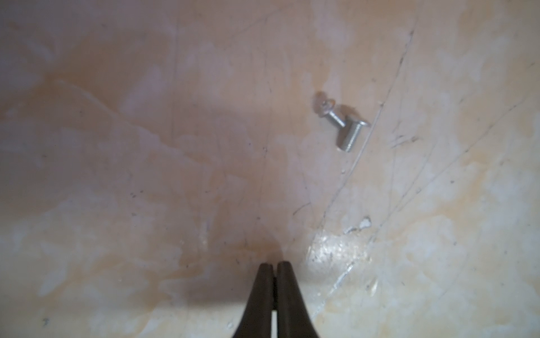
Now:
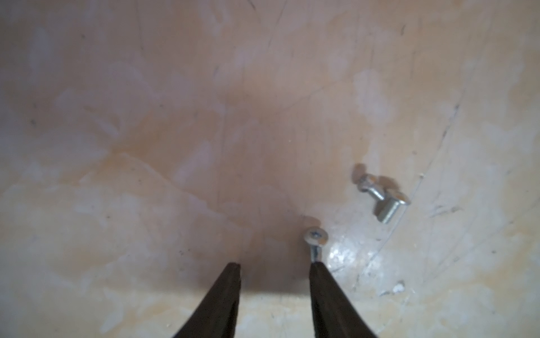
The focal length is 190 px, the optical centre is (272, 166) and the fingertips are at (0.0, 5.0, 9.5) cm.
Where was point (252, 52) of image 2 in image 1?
out of view
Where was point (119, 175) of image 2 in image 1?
[54, 106]
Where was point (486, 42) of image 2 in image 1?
out of view
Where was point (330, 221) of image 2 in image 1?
[294, 154]
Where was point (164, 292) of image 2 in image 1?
[114, 242]
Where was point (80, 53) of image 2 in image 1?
out of view
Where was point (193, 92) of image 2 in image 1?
[139, 8]
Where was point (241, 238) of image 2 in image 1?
[199, 176]
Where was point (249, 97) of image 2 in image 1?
[201, 16]
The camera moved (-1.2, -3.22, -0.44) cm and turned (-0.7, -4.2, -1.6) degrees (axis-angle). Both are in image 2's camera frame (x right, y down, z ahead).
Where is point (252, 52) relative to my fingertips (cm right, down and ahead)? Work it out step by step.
Match in image 1: out of view, so can't triangulate
Depth ≈ 8.5 cm
Right of the camera ≈ -0.9 cm
Down from the camera ≈ -4.8 cm
Offset = (right, down, depth) - fingertips = (-0.9, -4.8, 8.5) - (0.0, 5.0, 9.5) = (-0.9, -9.8, -1.0) cm
Between the fingers? no
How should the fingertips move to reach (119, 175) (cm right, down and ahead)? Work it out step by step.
Match in image 1: (54, 106)
Lens distortion: small
Without the rotation = (54, 106) rotated by (0.7, 4.2, 1.6) degrees = (85, 103)
Disparity in y = 103 - 175 = -72 px
Pixels from centre = 103 - 166 = -63 px
Depth = (focal length × move down - pixels from centre × move ahead) / disparity = (190 × (-3.22) - (-63) × (-0.44)) / (-72) = (-611.8 - 27.72) / (-72) = -639.52 / (-72) = 8.9 cm
Right of the camera = (x - centre x) × depth / focal length = (119 - 272) × 8.9 / 190 = -7.2 cm
Down from the camera = (y - centre y) × depth / focal length = (175 - 166) × 8.9 / 190 = 0.4 cm
Offset = (right, down, depth) - fingertips = (-7.2, 0.4, 8.9) - (0.0, 5.0, 9.5) = (-7.2, -4.6, -0.6) cm
Between the fingers? no
